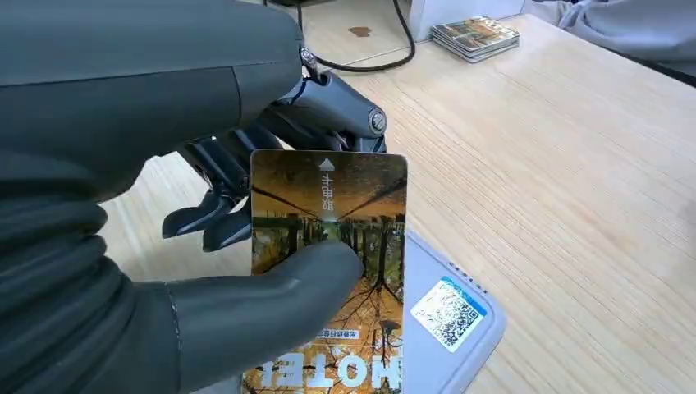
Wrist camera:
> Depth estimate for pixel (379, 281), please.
11 cm
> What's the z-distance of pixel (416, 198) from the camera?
21 cm
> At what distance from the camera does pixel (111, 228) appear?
19 cm
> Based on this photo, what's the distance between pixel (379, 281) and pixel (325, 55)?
27 cm
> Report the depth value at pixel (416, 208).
21 cm
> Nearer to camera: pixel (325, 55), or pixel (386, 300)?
Pixel (386, 300)
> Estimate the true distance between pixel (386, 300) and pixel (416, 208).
10 cm
